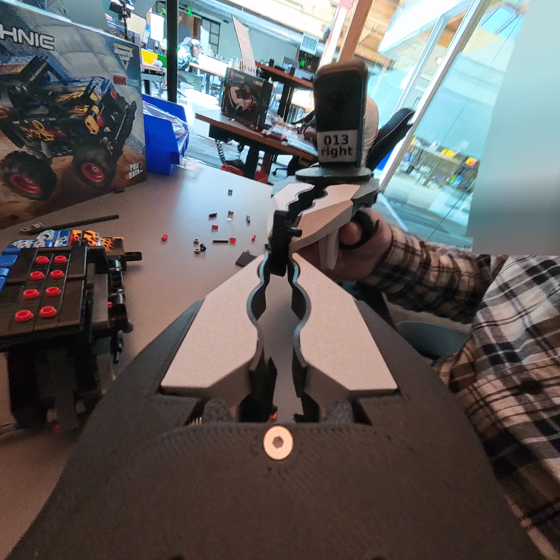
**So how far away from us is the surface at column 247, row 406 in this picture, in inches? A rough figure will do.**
7 in

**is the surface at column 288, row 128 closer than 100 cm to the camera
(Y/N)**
N

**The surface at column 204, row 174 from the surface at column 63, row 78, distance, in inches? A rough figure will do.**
12 in

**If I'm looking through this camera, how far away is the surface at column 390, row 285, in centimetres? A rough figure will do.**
31 cm

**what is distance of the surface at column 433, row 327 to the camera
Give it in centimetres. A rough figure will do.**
49 cm

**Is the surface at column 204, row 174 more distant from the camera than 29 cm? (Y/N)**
Y

